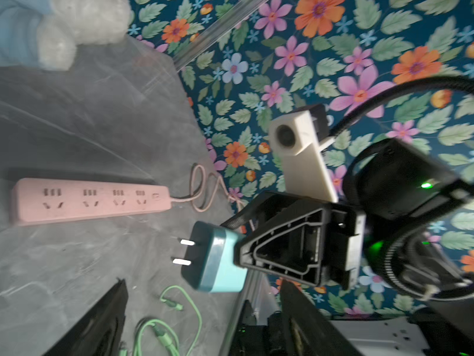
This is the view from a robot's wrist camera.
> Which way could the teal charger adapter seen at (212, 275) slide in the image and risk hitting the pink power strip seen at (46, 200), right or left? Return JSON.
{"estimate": "left"}
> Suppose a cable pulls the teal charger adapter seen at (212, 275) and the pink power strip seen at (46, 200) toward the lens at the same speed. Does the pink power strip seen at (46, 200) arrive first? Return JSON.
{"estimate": "no"}
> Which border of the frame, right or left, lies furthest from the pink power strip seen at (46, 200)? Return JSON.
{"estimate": "right"}
